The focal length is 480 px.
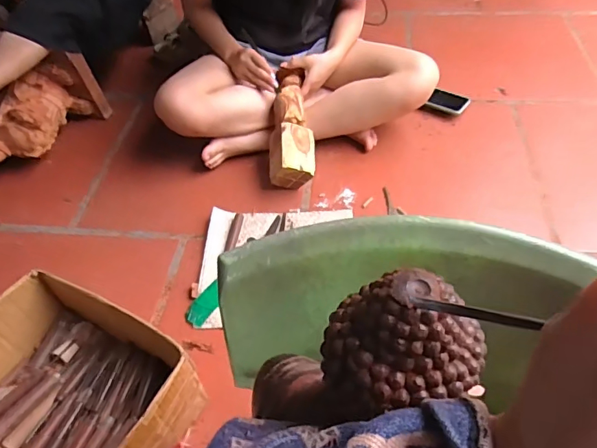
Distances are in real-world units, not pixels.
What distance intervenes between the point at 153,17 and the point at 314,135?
2.516 feet

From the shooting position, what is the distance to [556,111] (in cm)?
116.8

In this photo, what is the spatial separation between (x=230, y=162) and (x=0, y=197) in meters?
0.517

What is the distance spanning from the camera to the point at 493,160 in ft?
3.540

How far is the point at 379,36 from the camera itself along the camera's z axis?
4.586 feet

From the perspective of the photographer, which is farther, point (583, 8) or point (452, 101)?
point (583, 8)

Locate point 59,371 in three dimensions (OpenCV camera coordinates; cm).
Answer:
(-38.2, 23.6, 76.2)

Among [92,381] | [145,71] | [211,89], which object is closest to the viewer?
[92,381]

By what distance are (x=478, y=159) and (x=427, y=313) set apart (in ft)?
3.357

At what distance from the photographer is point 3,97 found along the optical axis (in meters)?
1.070

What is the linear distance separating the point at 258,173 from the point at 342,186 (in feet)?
0.624

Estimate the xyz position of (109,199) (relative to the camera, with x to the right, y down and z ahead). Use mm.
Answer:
(-421, -55, 1061)

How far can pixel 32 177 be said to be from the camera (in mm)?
1101

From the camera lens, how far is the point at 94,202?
3.470 ft

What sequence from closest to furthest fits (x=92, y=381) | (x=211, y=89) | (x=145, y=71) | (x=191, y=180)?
(x=92, y=381), (x=211, y=89), (x=191, y=180), (x=145, y=71)

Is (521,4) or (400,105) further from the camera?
(521,4)

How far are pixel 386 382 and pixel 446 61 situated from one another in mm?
1336

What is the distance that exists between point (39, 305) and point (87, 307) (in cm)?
11.2

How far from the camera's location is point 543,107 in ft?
3.865

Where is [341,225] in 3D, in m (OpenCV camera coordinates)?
(0.032, 0.001, 0.356)

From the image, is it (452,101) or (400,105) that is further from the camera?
(452,101)

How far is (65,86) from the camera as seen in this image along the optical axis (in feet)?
3.771

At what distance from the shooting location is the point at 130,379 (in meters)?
0.757
